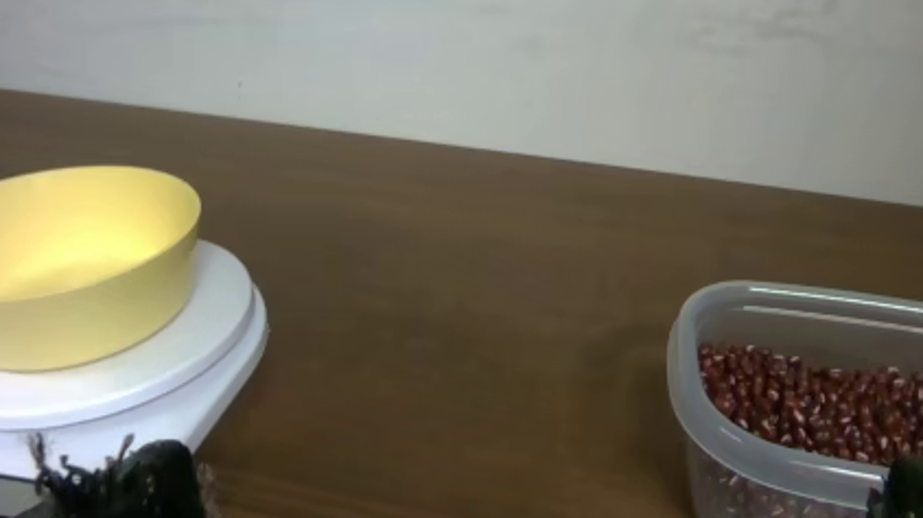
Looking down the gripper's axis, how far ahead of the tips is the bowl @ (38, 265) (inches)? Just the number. 9.4
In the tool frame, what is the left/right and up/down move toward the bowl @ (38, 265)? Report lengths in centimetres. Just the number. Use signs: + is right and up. -25.6, -9.4
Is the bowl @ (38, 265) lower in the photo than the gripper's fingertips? no
